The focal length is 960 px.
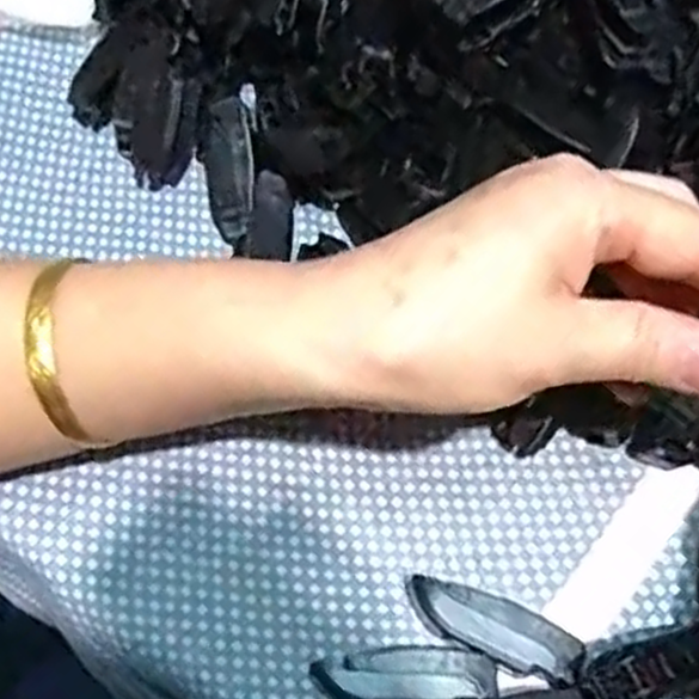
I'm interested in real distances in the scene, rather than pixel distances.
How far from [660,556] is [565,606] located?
1.47 inches

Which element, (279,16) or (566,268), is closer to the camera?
(566,268)

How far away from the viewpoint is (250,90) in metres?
0.343

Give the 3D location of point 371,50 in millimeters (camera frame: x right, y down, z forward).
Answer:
(7, -96, 319)

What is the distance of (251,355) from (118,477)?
0.353 feet

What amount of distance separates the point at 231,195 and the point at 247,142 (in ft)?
0.063

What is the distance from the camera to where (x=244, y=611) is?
301 mm

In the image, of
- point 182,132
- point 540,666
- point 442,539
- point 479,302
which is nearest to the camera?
point 479,302

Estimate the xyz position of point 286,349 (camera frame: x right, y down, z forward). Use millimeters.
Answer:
(-15, 0, 233)

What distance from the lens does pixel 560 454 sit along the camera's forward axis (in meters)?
0.330

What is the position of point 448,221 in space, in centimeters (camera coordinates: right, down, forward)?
(2.4, -3.1, 23.6)

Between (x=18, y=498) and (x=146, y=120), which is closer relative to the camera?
(x=18, y=498)

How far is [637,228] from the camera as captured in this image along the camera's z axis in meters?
0.242

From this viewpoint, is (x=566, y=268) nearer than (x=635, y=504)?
Yes

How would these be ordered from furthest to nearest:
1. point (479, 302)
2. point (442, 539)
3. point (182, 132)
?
point (182, 132) → point (442, 539) → point (479, 302)

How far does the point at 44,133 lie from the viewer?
37.7 centimetres

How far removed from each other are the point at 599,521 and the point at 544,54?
155mm

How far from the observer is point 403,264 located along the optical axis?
233 mm

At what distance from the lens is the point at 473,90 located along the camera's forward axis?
0.328 metres

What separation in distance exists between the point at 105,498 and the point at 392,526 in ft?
0.316

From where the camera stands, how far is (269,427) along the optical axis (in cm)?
32.9

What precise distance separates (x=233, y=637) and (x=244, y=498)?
46mm

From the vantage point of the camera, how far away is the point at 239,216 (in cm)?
34.9
